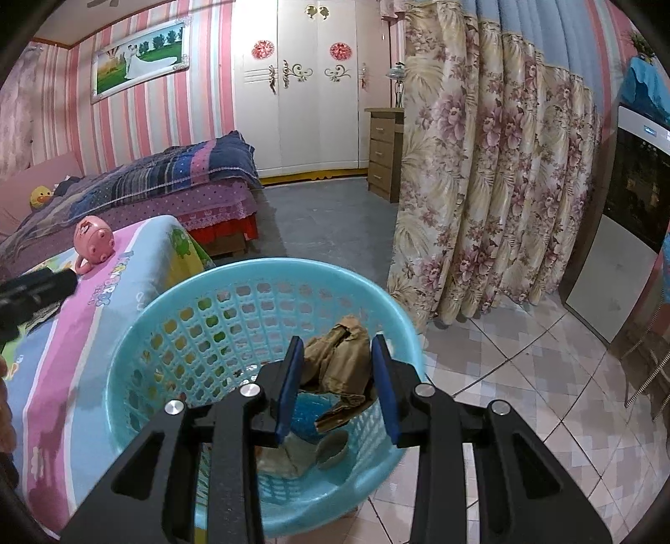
1. quick check: the point at (251, 244) or the point at (340, 194) closer to cam?
The point at (251, 244)
2. quick check: the point at (133, 146) or the point at (392, 116) closer to cam?
The point at (392, 116)
3. quick check: the point at (442, 329) or the point at (344, 86) closer to cam?
The point at (442, 329)
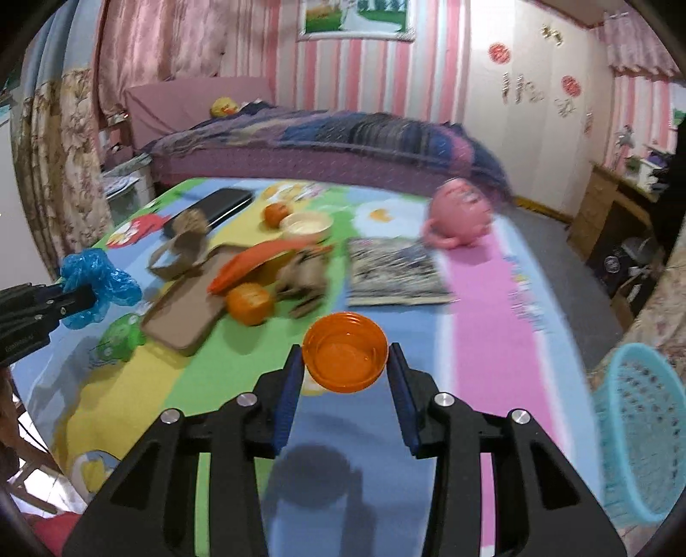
4. quick check: the point at (239, 171) or the point at (306, 447) closer to cam?
The point at (306, 447)
5. quick check: the point at (391, 408) or the point at (564, 306) closer to cam?
The point at (391, 408)
6. quick check: the point at (325, 504) or the point at (342, 260) closer to cam?
The point at (325, 504)
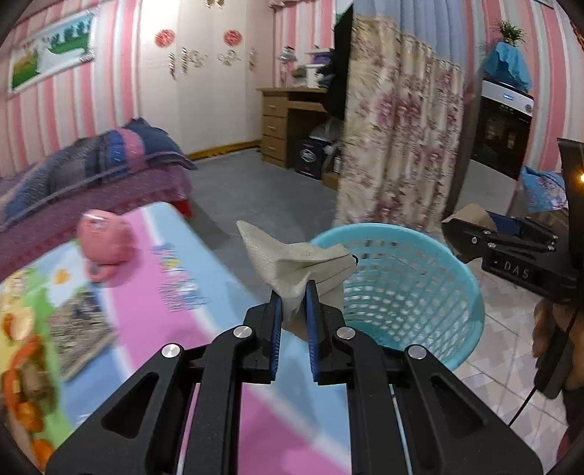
7. quick check: the point at (269, 363) or the point at (287, 168) closer to cam?
The point at (269, 363)
8. quick check: the point at (197, 191) or the point at (331, 216) closer to cam?
The point at (331, 216)
9. quick check: the point at (114, 262) or the point at (360, 251) closer to cam?
The point at (114, 262)
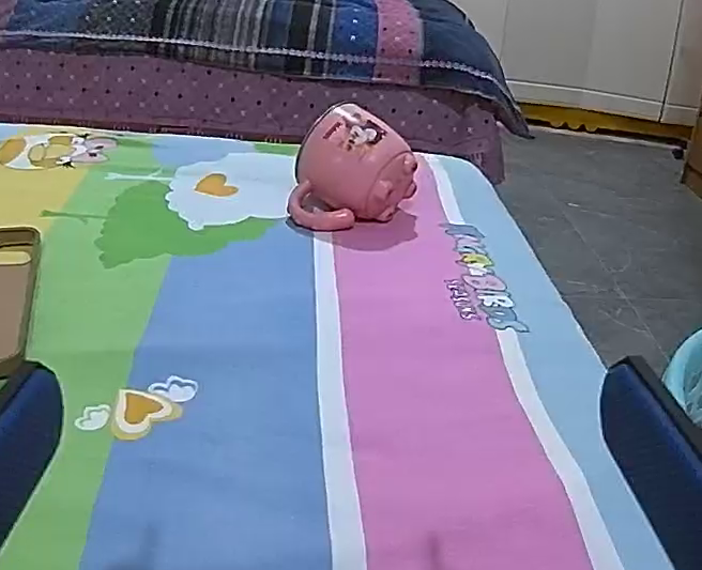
10. quick check: the point at (538, 1) or the point at (215, 558) closer to cam?
The point at (215, 558)
11. quick check: the point at (642, 452) or the point at (333, 410) closer to cam?
The point at (642, 452)
12. quick check: the point at (466, 171) or the point at (392, 104) closer to cam?
The point at (466, 171)
